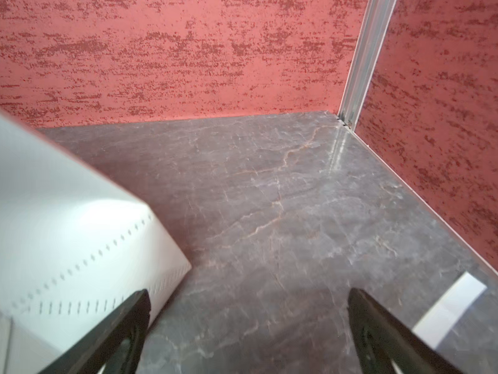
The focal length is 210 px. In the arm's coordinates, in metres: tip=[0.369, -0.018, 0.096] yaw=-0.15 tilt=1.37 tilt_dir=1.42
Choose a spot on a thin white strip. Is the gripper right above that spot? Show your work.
Thin white strip: pixel (448, 308)
Going straight down, the gripper lands at: (250, 363)
Offset right in the picture ≈ 0.167 m
Offset up in the picture ≈ 0.035 m
Picture right, in the arm's axes = (cos(yaw), sin(yaw)) = (cos(-0.15), sin(-0.15)) = (0.989, -0.149)
Picture up, in the arm's axes = (-sin(yaw), cos(yaw)) = (0.149, 0.989)
Move = offset right × picture right + offset up × picture up = 0.167 × (0.989, -0.149) + 0.035 × (0.149, 0.989) = (0.170, 0.010) m
New position = tip + move = (0.369, -0.018) + (0.170, 0.010) = (0.539, -0.008) m
Length of the move = √(0.170² + 0.010²) = 0.170 m
Lined up (within 0.02 m)? 0.170 ≥ 0.02, so no
